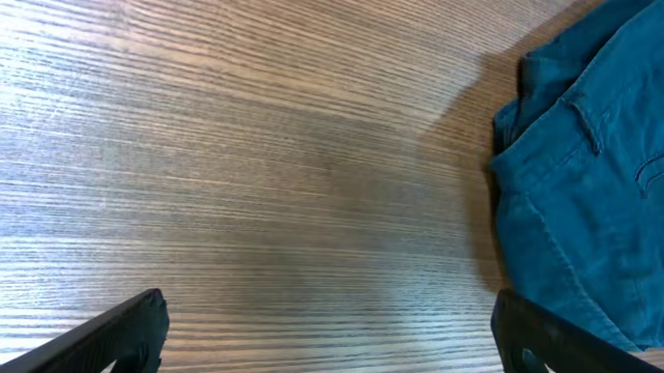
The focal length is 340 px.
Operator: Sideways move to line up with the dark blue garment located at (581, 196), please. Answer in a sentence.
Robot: The TCP must translate sideways to align with the dark blue garment located at (581, 196), by 19.9 cm to the right.
